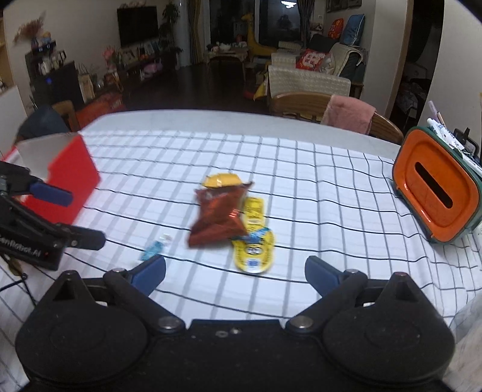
Question: If I'm looking through this camera, how far away is the pink towel at [349, 114] (cm)? Format: JSON
Answer: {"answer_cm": 59.7}

Question: If I'm looking through this camera, how far away is the foil bag at [218, 214] (cm)? Format: JSON
Answer: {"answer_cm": 26.6}

Question: If I'm looking through this camera, how far away is the yellow packet at [255, 247] (cm)? Format: JSON
Answer: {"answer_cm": 27.5}

Question: If I'm looking through this camera, how far away is point [250, 123] (cm)? Format: JSON
Answer: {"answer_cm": 51.7}

Question: If I'm looking through this camera, how far away is point [250, 214] (cm)? Format: JSON
Answer: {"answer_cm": 31.0}

